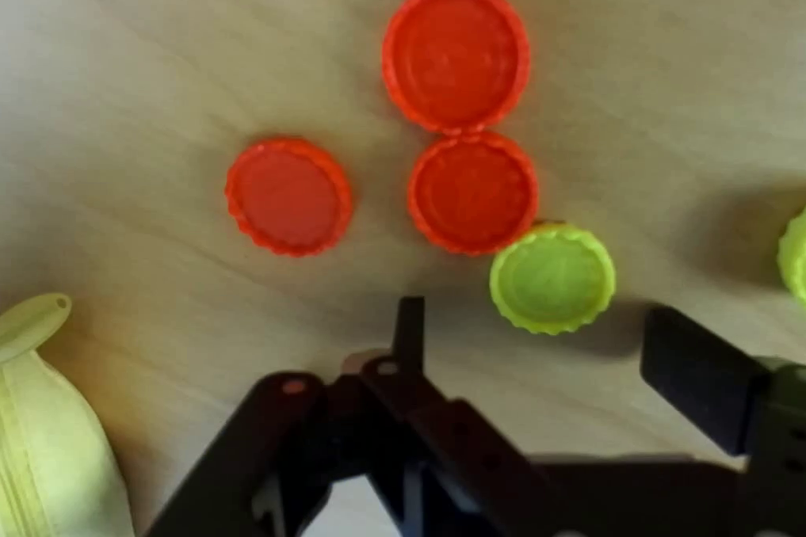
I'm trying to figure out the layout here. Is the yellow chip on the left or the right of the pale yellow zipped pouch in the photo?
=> right
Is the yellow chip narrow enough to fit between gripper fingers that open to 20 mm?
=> nope
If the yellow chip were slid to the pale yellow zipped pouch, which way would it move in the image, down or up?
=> down
